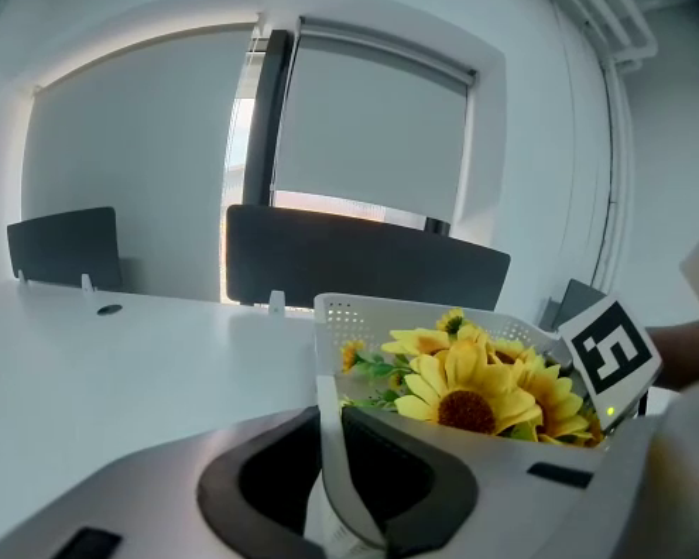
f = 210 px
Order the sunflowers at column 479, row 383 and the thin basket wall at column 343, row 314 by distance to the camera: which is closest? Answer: The sunflowers
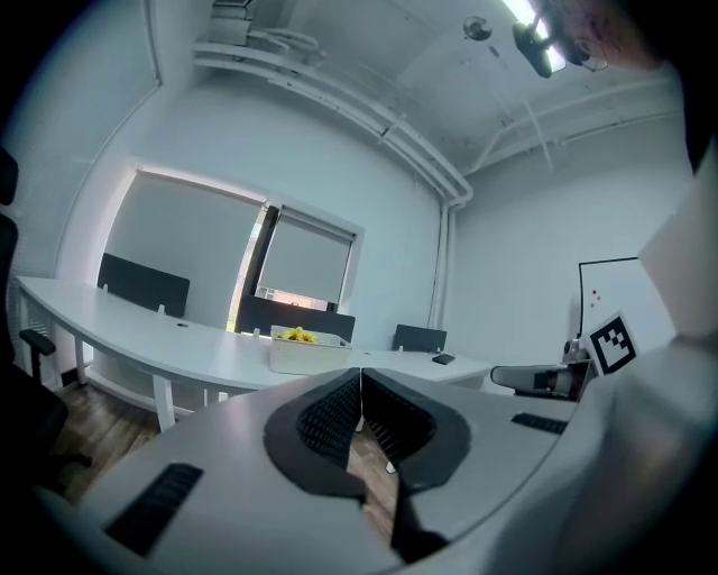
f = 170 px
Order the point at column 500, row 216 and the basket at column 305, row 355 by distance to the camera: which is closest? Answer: The basket at column 305, row 355
